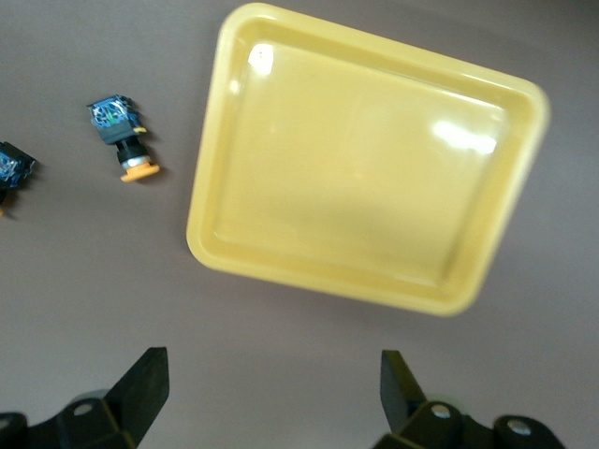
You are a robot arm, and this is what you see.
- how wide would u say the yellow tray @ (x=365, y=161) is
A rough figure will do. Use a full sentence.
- Side to side, the width of the yellow tray @ (x=365, y=161) is about 34 cm.
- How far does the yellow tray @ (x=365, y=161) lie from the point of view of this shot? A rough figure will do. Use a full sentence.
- The camera is separated from the yellow tray @ (x=365, y=161) by 39 cm.
